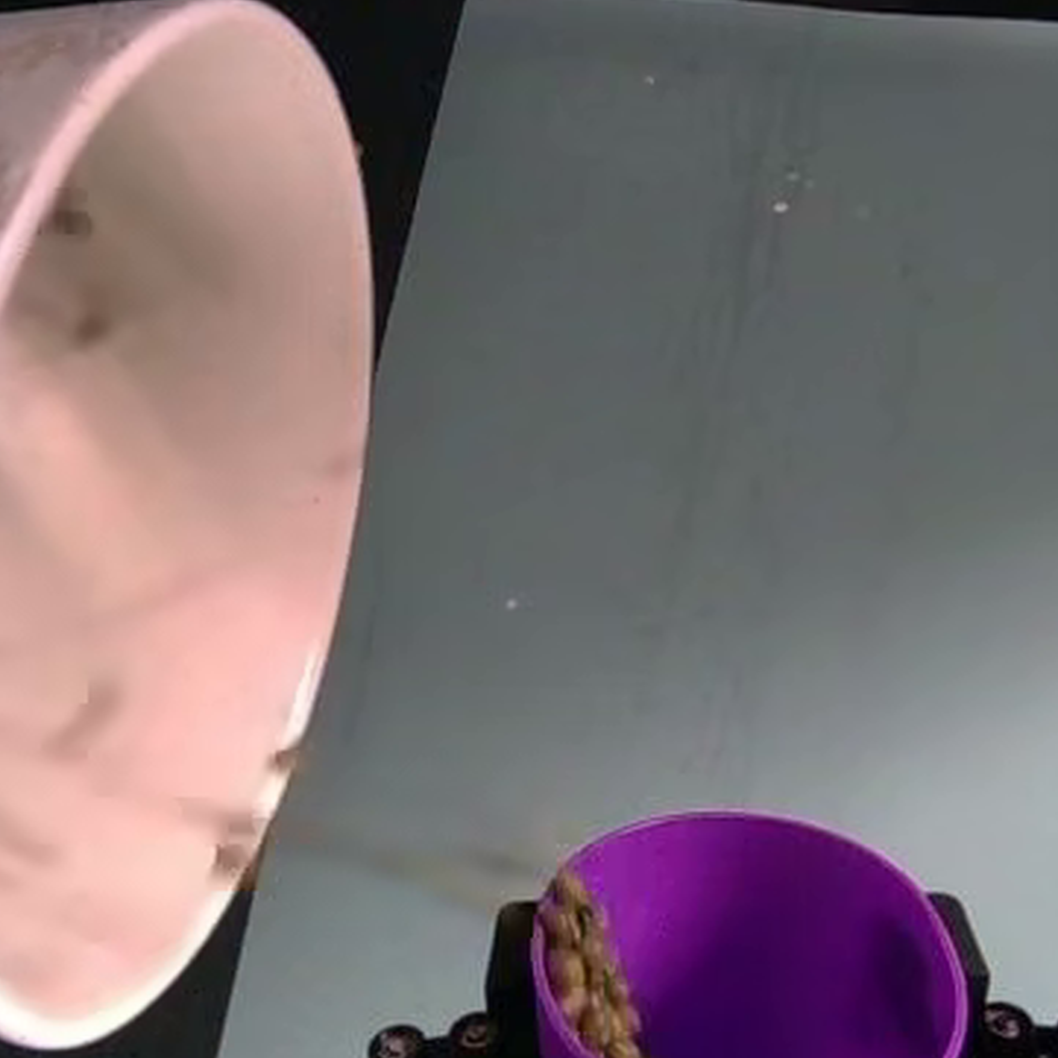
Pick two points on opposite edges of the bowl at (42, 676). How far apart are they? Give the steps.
Real size ≈ 11.2 cm
Edges: (42, 13), (42, 1047)
Size in the image = 1047 − 13 = 1034 px
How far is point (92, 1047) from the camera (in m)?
0.33
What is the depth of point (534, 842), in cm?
73.8
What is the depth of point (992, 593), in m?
0.78
